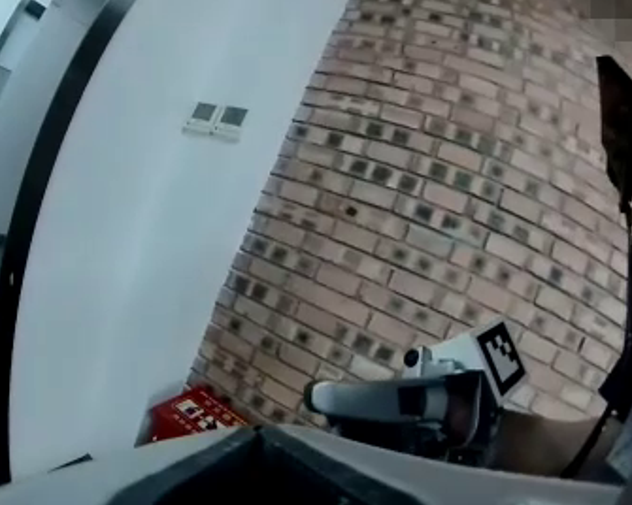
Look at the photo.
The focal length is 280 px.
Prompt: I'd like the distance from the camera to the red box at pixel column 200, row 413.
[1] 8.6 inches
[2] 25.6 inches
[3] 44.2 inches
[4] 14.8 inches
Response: 2

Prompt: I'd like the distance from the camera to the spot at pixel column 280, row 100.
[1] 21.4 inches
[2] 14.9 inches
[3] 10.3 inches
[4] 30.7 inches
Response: 4

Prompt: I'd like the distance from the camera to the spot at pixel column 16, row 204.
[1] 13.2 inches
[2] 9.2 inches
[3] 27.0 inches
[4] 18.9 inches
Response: 1

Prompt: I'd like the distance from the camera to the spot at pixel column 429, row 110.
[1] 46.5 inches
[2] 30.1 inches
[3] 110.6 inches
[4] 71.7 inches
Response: 2

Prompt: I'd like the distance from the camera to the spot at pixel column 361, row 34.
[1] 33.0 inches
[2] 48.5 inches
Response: 1

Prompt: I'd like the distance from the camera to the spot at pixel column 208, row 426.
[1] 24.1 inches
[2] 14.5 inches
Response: 1

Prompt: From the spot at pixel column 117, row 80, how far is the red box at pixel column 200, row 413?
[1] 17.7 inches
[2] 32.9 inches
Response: 2

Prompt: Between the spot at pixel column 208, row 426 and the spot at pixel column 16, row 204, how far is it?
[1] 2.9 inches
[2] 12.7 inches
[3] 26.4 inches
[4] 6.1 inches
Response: 3

